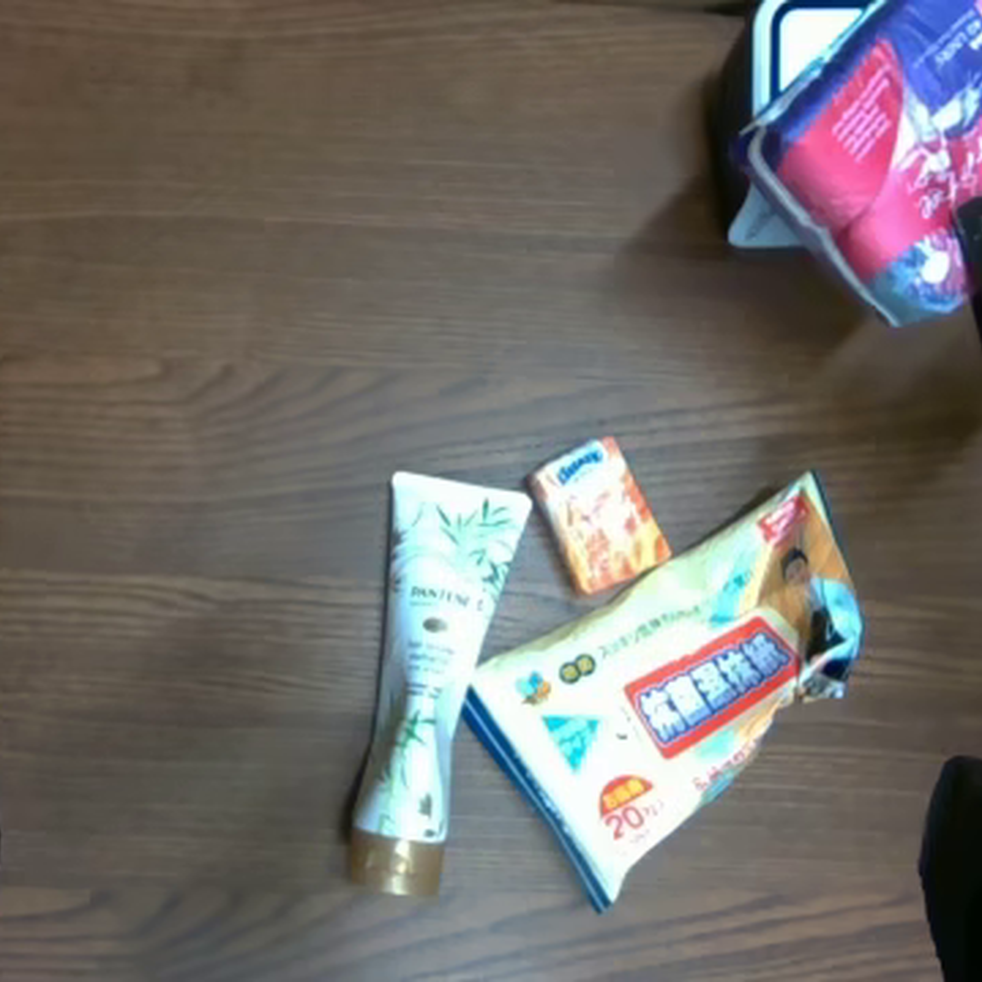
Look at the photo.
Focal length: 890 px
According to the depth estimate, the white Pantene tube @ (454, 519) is 481 millimetres from the camera.
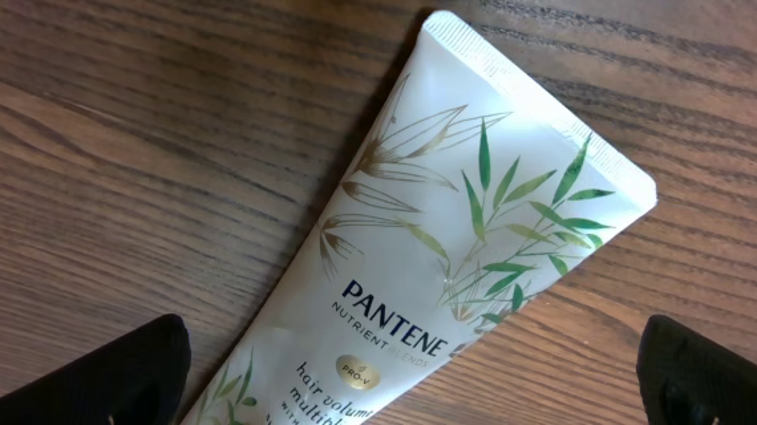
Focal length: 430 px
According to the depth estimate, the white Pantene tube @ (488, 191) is 109 millimetres from the camera.
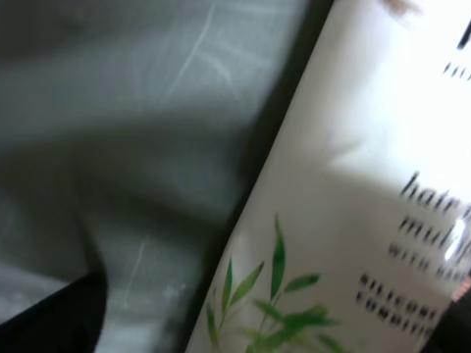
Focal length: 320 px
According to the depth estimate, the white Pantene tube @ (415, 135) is 57 millimetres from the camera.
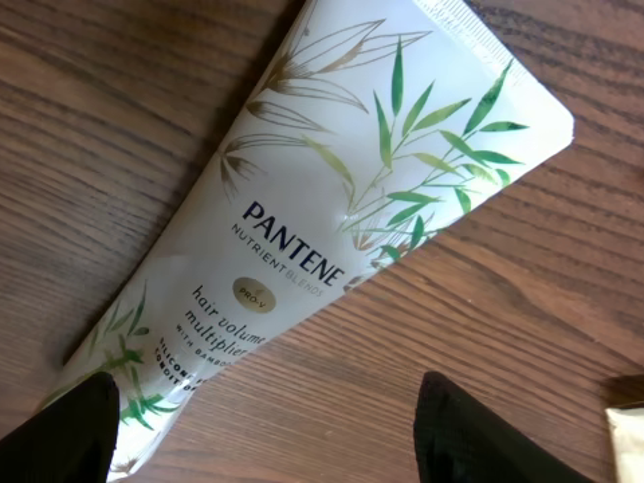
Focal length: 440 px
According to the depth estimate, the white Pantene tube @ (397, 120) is 107 millimetres from the camera.
